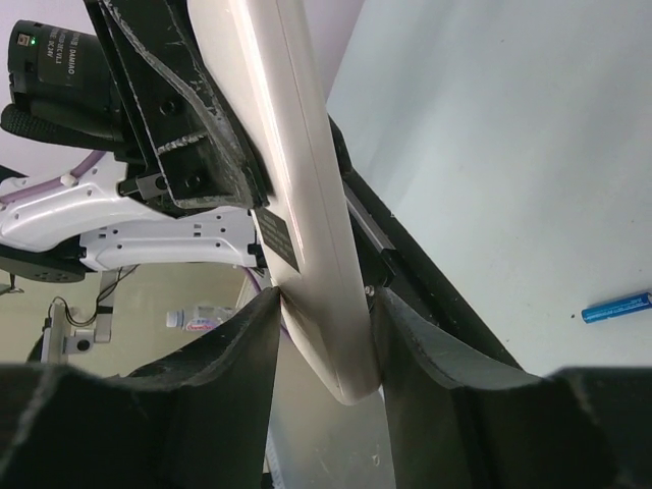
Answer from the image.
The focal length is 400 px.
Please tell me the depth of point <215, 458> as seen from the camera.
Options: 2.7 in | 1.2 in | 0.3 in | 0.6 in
2.7 in
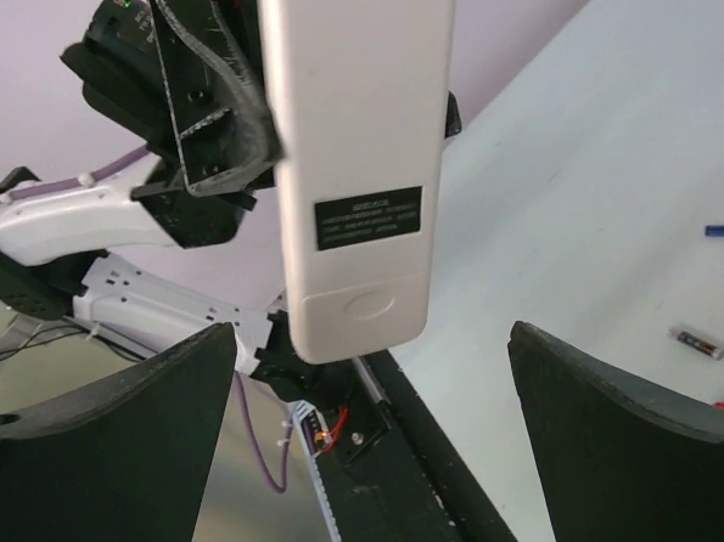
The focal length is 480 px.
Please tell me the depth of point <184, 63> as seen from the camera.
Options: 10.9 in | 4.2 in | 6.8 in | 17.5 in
6.8 in
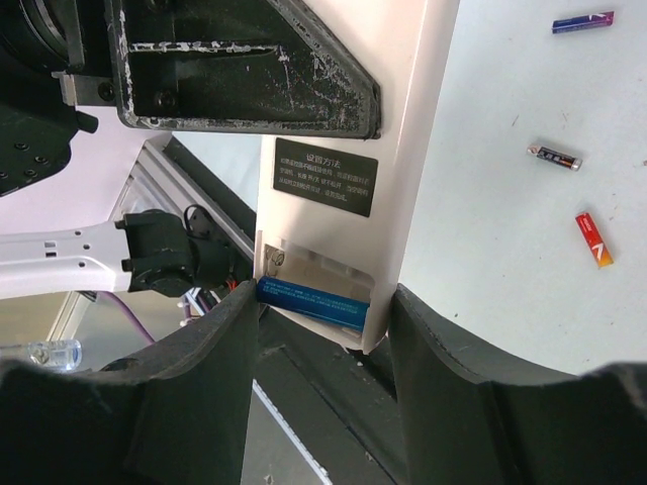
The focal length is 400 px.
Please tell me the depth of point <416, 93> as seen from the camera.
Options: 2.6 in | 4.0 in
4.0 in
